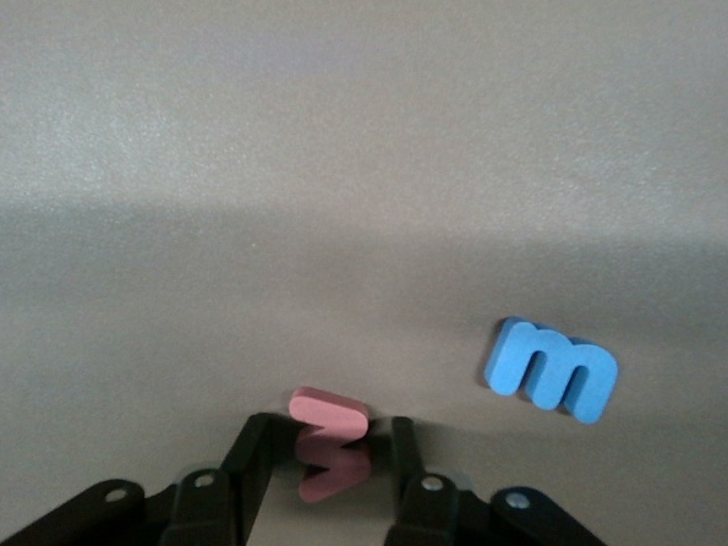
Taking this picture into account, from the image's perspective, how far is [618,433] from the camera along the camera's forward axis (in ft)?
0.502

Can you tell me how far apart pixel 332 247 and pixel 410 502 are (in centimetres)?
7.5

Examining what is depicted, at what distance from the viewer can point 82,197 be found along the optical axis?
0.481ft

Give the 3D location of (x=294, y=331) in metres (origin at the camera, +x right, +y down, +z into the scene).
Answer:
(-0.022, 0.019, 0.151)

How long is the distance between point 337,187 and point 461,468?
0.326 ft

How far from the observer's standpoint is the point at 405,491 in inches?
4.56

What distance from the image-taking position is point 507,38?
139 millimetres

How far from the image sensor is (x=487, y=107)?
0.141m

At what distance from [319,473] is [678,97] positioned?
158mm

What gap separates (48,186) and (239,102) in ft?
0.217

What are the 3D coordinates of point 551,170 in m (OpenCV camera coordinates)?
(0.056, -0.031, 0.143)

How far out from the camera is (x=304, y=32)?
5.50 inches

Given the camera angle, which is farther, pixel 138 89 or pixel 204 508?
pixel 138 89

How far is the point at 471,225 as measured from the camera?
5.73 inches

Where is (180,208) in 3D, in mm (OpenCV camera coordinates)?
(-57, -20, 146)

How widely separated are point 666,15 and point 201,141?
0.141m

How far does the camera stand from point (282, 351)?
15.1 centimetres

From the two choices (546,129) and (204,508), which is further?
(546,129)

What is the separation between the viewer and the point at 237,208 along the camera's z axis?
0.480ft

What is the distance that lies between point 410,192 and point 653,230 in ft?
0.247
